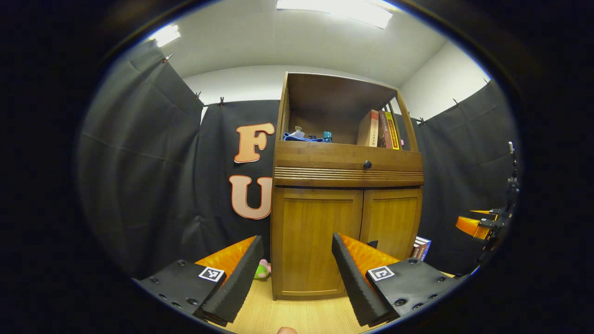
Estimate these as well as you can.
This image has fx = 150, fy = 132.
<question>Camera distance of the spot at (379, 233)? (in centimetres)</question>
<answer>40.7 cm</answer>
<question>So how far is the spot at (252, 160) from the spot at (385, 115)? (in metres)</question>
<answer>0.872 m</answer>
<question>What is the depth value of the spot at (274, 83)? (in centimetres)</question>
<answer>186.7 cm</answer>
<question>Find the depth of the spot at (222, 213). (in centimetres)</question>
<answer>89.2 cm</answer>
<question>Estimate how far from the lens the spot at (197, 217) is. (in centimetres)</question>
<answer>76.5 cm</answer>
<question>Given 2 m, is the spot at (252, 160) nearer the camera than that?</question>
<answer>yes</answer>
